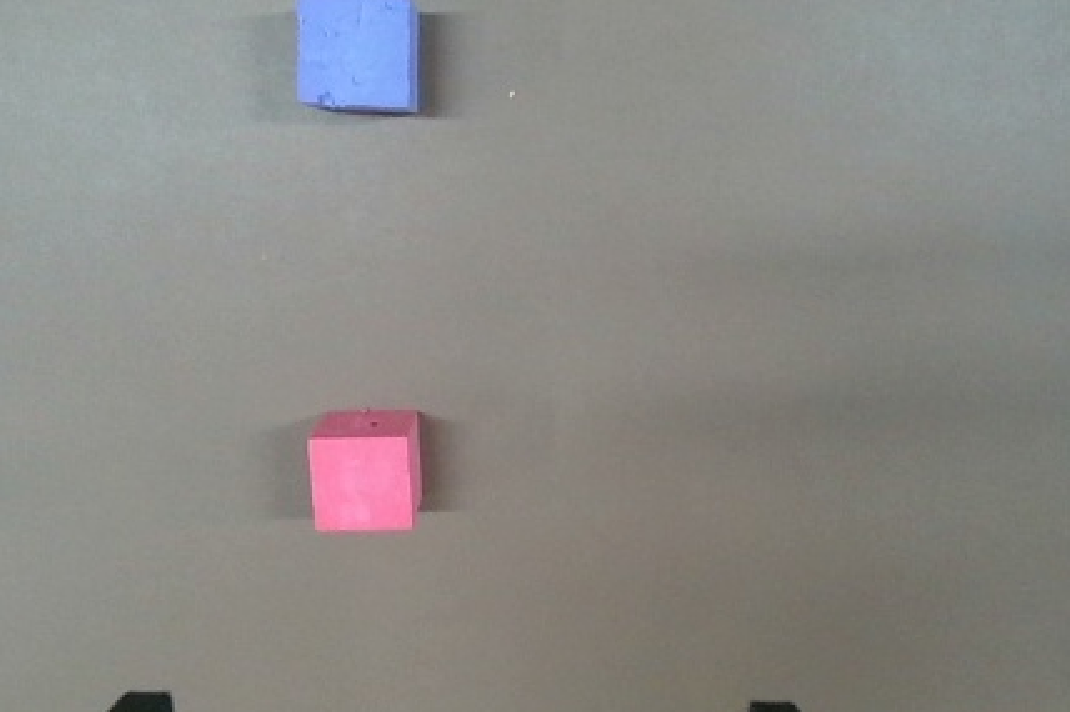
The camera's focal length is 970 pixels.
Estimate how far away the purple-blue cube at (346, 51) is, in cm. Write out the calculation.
Actual span ≈ 6.4 cm
Edge pixels: (298, 51), (416, 51)
Span in the image = 416 − 298 = 118 px
Distance = focal length × actual span ÷ span in the image = 970 × 6.4 ÷ 118 = 52.6 cm
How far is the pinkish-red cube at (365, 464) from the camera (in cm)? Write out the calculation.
Actual span ≈ 7.6 cm
Edge pixels: (365, 410), (365, 530)
Span in the image = 530 − 410 = 120 px
Distance = focal length × actual span ÷ span in the image = 970 × 7.6 ÷ 120 = 61.4 cm
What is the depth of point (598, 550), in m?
0.655
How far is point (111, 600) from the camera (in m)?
0.658
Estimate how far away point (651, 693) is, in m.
0.680
